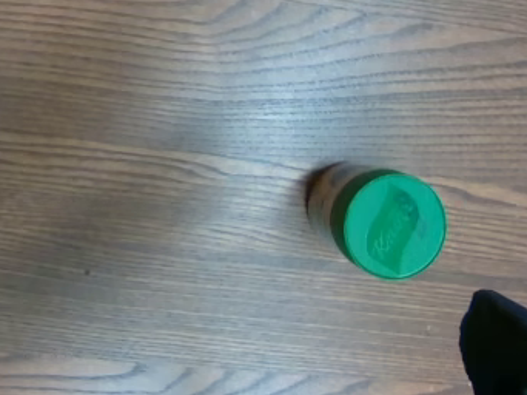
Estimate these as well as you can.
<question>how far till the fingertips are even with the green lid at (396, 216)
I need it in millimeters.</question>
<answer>Approx. 180 millimeters</answer>
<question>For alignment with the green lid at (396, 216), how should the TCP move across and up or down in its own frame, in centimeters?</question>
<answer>10.5 centimeters to the right; 10.6 centimeters down</answer>
